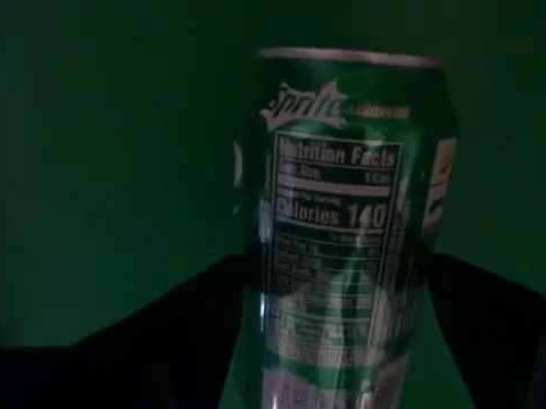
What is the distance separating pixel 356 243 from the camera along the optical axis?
0.088 meters

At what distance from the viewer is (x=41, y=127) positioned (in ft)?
0.501

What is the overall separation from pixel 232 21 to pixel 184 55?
0.071 feet

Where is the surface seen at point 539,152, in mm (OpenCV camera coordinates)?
(111, -22, 144)

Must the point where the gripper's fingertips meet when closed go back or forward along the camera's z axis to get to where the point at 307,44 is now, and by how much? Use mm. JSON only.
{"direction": "forward", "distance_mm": 27}

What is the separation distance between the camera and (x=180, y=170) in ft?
0.511

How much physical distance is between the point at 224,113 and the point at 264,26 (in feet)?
0.115

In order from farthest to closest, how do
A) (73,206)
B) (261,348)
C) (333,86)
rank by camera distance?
(73,206)
(261,348)
(333,86)

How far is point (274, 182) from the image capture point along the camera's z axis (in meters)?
0.091

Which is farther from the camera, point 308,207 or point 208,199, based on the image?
point 208,199

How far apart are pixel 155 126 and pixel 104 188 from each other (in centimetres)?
3.6

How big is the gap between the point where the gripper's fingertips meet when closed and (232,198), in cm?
6.5

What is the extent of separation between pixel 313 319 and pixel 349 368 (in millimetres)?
18

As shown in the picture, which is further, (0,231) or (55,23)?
(0,231)

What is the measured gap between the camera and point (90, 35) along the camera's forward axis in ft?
0.458

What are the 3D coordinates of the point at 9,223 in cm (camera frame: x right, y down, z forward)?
(-11.5, 0.8, 16.9)

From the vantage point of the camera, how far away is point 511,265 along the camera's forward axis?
16.3cm

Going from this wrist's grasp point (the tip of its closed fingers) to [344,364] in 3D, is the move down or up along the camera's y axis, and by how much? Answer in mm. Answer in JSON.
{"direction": "down", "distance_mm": 23}

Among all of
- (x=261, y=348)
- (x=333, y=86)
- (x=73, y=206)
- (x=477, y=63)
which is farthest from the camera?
(x=73, y=206)

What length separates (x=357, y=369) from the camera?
98 millimetres

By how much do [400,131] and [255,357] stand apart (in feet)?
0.244

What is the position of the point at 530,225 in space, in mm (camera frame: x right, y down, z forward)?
(115, 9, 155)

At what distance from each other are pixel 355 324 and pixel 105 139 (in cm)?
12.1

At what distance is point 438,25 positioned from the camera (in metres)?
0.131

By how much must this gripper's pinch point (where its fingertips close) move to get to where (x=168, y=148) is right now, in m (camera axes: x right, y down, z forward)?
(-0.060, -0.043, 0.044)

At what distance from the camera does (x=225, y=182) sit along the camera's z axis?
15.6 centimetres

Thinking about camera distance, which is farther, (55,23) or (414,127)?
(55,23)
